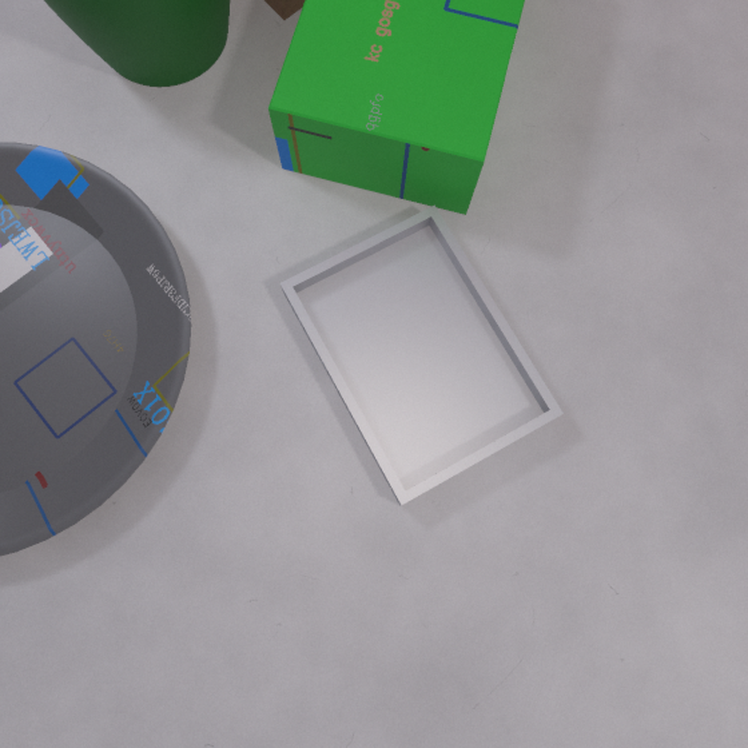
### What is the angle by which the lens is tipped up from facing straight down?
around 12 deg

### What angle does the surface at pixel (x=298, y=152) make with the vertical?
around 0 deg

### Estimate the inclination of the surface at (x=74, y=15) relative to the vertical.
around 9 deg

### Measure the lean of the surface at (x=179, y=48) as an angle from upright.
around 12 deg

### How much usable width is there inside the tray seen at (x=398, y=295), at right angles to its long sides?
around 7 centimeters

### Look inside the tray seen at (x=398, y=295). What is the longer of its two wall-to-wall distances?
around 10 centimeters

